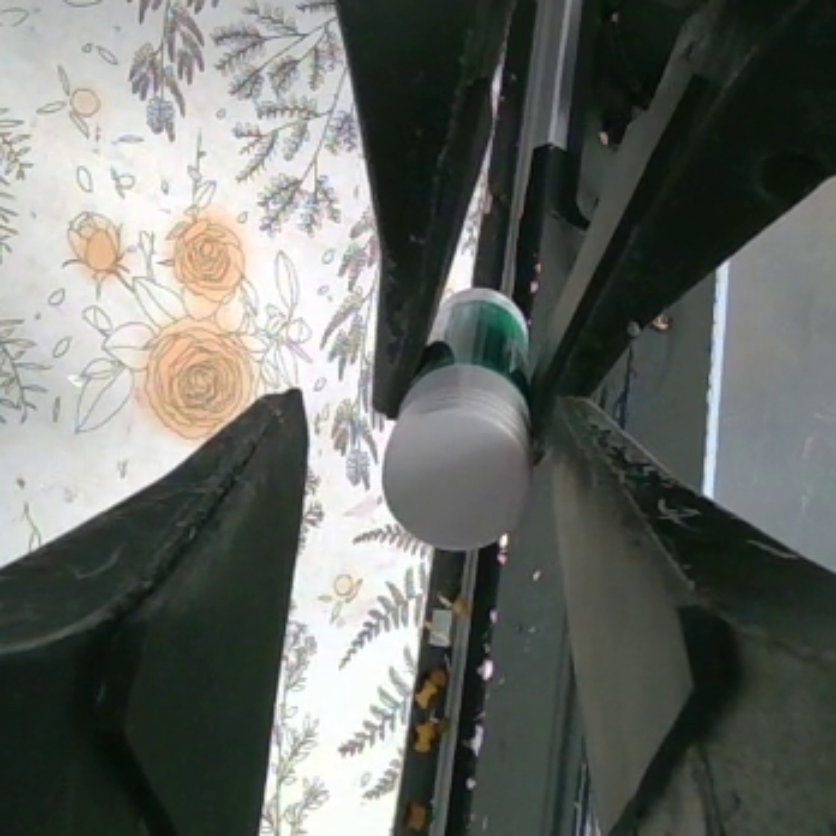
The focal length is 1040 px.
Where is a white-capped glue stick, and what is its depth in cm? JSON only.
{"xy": [460, 452], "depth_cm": 13.5}
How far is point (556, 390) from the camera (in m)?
0.16
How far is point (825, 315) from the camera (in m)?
0.58
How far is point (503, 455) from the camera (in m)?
0.14
